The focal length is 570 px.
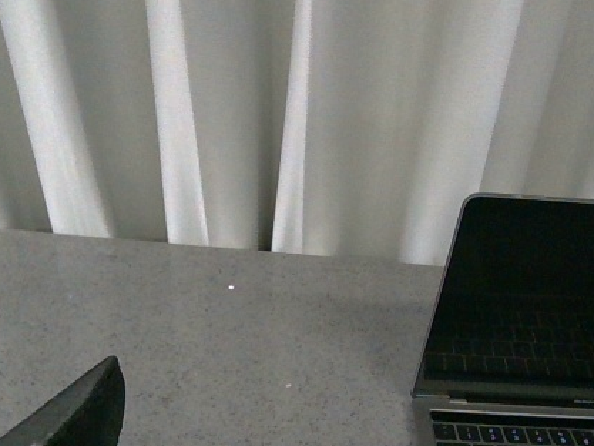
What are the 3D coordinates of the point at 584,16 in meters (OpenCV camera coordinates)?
(0.273, -0.195, 0.544)

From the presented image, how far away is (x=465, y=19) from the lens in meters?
0.546

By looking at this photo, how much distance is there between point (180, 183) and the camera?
0.653 meters

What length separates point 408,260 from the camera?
2.311 feet

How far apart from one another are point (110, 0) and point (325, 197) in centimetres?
30.1

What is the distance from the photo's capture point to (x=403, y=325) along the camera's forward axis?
58.2 cm

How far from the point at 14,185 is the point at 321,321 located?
43.0 cm

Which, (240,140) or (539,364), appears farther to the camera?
(240,140)

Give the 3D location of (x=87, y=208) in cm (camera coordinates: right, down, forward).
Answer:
(-25.2, -1.7, 68.8)

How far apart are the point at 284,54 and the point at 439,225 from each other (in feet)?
0.851

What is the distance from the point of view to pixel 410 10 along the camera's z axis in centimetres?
56.3

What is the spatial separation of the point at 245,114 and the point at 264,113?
2.7 cm

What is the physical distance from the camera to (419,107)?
2.022 ft

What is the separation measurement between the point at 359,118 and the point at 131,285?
30.7 cm

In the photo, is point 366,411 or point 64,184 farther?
point 64,184

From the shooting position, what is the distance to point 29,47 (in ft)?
1.903

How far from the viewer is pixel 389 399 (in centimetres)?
48.7

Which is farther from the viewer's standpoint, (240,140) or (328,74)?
(240,140)

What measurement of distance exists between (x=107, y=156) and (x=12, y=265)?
0.166m

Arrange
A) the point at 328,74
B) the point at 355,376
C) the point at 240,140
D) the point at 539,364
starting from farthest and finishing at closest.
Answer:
the point at 240,140, the point at 328,74, the point at 355,376, the point at 539,364

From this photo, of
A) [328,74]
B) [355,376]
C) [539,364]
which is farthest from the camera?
[328,74]

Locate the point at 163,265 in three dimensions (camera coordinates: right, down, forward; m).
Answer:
(-0.156, 0.050, 0.661)

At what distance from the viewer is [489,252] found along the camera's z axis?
0.378 metres
